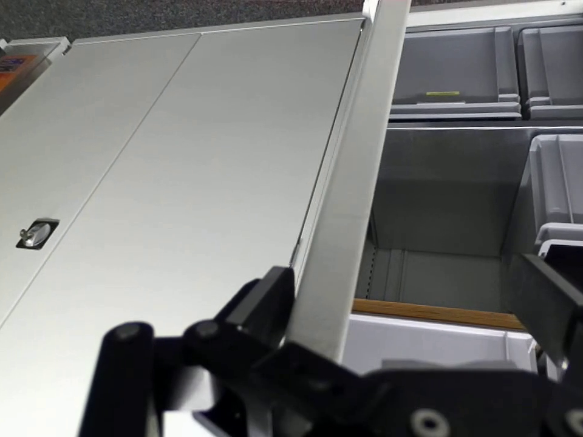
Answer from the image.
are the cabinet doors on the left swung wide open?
no, they're shut.
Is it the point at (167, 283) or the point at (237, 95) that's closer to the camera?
the point at (167, 283)
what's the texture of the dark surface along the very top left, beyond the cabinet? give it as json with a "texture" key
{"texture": "speckled"}
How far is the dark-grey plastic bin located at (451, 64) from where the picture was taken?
47.7 inches
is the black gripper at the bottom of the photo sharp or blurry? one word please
blurry
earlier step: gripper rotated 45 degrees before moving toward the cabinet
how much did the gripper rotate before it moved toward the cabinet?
it rotated 45 degrees.
